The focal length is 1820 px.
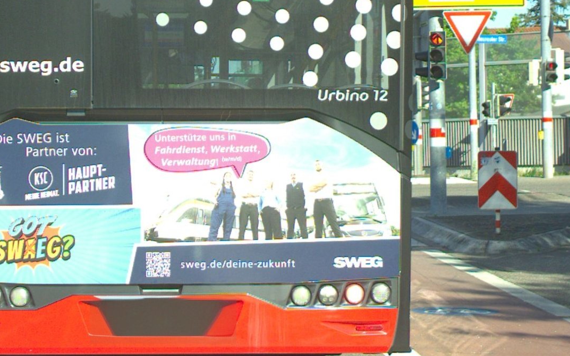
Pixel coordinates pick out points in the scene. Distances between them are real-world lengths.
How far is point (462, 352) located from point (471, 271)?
7.19 meters

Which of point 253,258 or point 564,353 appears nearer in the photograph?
point 253,258

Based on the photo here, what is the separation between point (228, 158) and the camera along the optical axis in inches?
356

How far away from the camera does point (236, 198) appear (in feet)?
29.7

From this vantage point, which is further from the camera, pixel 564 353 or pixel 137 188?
pixel 564 353

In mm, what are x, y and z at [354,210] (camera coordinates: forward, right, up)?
(9122, 346, -160)

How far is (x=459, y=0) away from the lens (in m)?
30.8

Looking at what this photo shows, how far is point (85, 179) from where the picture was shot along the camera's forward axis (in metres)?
9.03

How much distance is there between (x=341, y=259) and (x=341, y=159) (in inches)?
19.6

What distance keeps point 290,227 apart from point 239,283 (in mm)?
371

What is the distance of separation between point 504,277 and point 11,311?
1080 cm

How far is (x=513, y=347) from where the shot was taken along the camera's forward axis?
43.3ft

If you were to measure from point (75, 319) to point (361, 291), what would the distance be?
144 centimetres

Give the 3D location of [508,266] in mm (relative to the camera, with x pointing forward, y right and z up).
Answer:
(20691, 2522, -997)

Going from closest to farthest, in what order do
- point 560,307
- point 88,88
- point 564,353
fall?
point 88,88, point 564,353, point 560,307

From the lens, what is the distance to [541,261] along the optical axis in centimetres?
2153

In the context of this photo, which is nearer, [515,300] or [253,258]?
[253,258]

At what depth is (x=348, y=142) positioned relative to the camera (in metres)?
9.16

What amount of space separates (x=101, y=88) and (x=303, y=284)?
1394 millimetres

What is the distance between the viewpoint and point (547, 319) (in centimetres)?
1516

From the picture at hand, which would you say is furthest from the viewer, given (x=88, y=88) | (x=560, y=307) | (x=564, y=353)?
(x=560, y=307)

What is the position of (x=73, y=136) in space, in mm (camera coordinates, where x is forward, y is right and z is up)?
(9051, -1057, 206)

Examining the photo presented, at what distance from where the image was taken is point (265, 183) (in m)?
9.06
